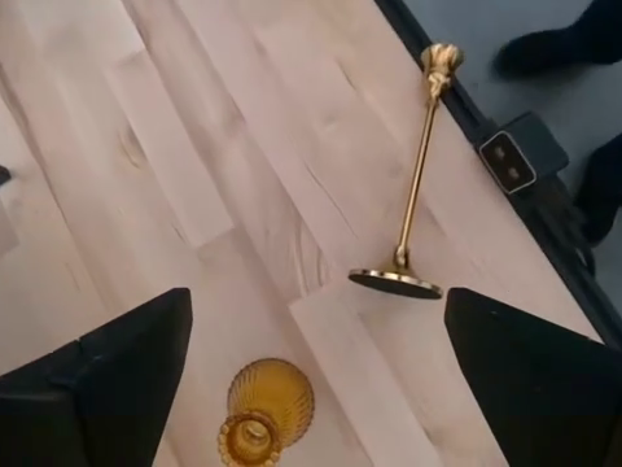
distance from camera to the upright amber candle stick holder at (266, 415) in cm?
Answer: 25.0 centimetres
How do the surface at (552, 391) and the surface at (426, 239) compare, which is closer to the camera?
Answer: the surface at (552, 391)
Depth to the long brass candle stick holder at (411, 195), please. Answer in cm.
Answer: 34.0 centimetres
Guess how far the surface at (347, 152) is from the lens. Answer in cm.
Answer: 35.8 centimetres
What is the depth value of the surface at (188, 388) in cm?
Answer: 33.6 centimetres
